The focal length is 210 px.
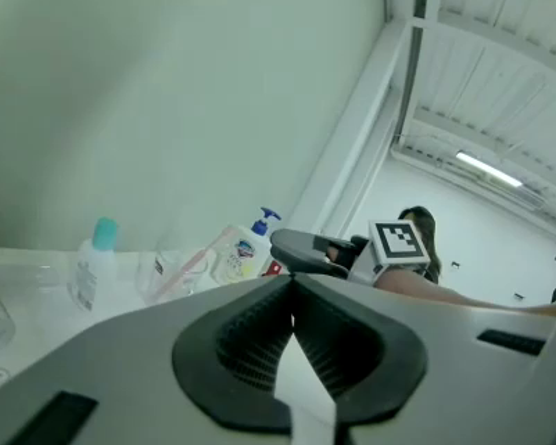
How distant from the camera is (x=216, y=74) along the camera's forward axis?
43.4 cm

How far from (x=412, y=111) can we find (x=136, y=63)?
10.129 ft

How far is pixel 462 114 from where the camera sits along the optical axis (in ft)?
6.27

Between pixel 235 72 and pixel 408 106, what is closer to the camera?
pixel 235 72

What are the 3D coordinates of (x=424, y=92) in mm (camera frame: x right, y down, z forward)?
(1844, -1551, 1916)

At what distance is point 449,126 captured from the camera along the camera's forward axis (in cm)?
216.9

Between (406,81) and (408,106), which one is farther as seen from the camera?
(408,106)

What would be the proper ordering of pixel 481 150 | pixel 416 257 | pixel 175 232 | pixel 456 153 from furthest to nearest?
pixel 456 153, pixel 481 150, pixel 175 232, pixel 416 257

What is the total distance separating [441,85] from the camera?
1.66 metres

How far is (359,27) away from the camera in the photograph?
0.80m

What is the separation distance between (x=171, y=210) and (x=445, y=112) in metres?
3.29

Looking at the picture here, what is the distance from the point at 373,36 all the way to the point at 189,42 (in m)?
1.39

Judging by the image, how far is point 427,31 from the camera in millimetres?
1033

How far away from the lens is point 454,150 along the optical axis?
259.1 centimetres

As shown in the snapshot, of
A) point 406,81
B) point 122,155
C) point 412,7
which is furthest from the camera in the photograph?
point 406,81

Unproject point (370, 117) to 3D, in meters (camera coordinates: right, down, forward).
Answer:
(0.628, -0.692, 1.204)

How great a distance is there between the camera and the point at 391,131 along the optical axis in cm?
247.7

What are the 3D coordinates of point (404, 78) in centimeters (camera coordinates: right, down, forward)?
(136.4, -149.8, 166.9)

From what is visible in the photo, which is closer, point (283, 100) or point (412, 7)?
point (283, 100)

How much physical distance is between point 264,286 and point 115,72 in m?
0.45

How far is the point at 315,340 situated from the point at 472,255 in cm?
467.1

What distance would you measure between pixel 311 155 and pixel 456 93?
223.1cm

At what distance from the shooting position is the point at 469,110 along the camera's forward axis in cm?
176.4
